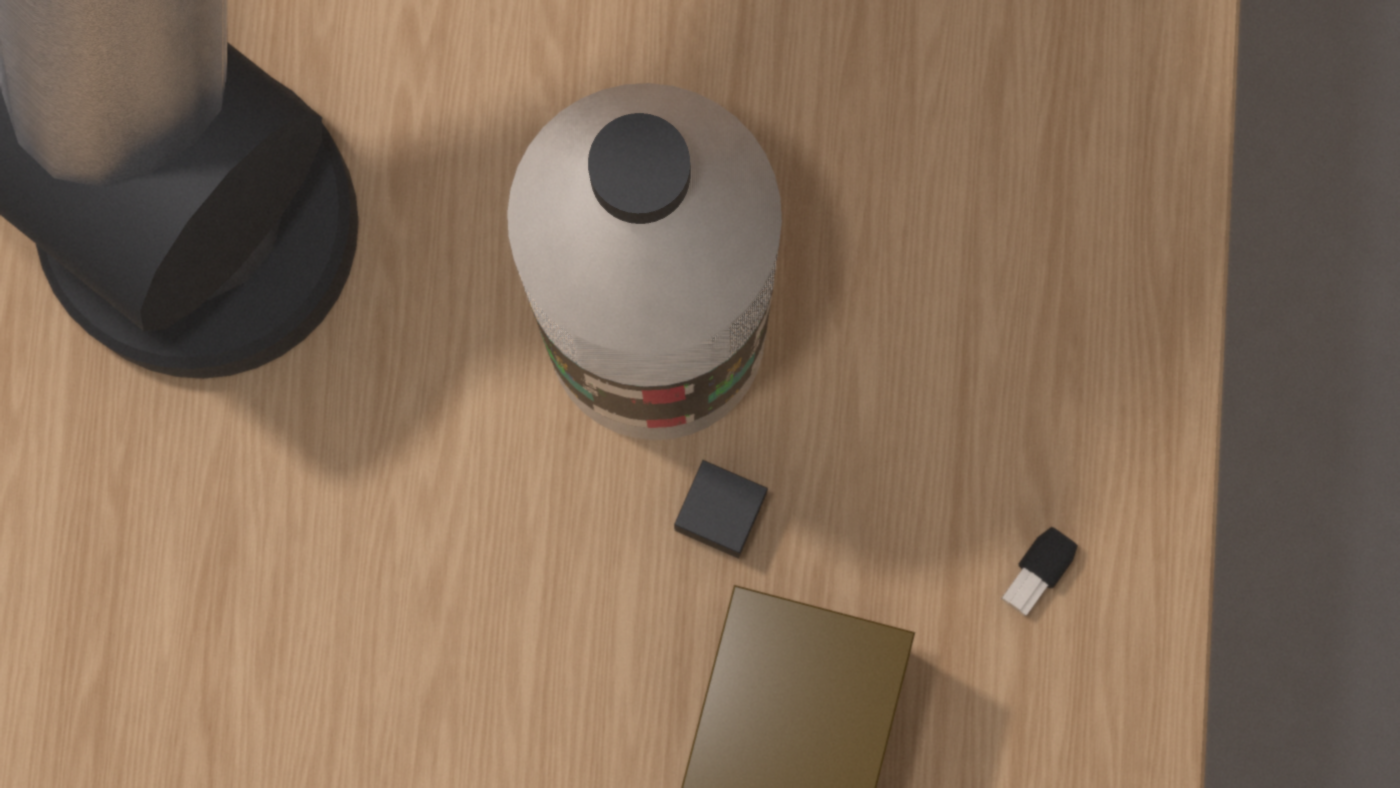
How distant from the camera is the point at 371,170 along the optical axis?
112.4cm

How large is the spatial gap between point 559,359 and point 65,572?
0.804ft

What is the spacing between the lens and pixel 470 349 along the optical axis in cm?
111.3

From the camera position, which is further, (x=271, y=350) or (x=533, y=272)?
(x=271, y=350)

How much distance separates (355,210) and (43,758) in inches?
9.84

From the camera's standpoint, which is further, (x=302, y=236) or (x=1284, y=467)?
(x=1284, y=467)

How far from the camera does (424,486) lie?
3.628ft

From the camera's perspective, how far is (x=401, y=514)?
1104 millimetres

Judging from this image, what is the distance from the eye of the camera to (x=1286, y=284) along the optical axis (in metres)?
1.801

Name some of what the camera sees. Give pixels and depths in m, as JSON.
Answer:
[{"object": "block", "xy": [720, 509], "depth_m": 1.076}]

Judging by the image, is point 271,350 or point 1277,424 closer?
point 271,350

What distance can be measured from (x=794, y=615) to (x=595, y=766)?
133 millimetres

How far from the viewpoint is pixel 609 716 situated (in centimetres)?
109.3

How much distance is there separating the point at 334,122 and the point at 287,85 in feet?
0.082

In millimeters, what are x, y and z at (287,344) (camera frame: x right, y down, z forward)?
(-164, -20, 1098)

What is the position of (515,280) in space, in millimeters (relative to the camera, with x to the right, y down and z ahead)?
(-75, -46, 1117)

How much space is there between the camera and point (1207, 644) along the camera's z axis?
3.600 feet

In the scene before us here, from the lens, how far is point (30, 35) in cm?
81.9
